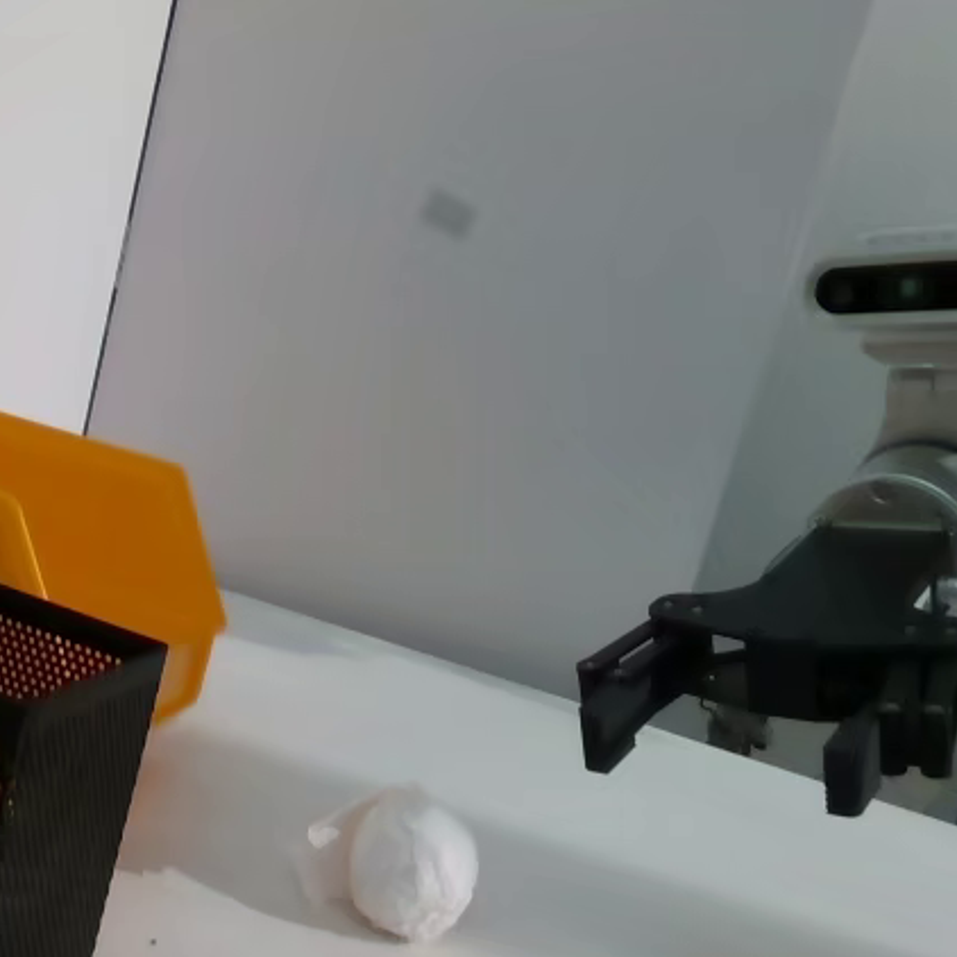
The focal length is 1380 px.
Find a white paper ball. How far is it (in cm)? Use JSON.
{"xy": [411, 858], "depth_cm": 46.6}
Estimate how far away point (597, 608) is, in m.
0.857
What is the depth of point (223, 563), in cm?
90.3
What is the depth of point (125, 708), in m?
0.364
